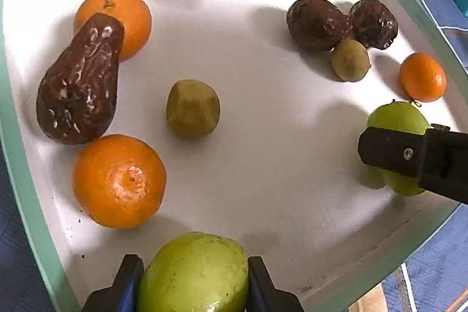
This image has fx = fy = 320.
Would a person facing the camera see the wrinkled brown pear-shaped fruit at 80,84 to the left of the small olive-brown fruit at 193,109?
no
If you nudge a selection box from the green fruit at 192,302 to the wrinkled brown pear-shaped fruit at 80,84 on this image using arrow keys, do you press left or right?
left
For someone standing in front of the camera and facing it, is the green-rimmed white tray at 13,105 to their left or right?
right
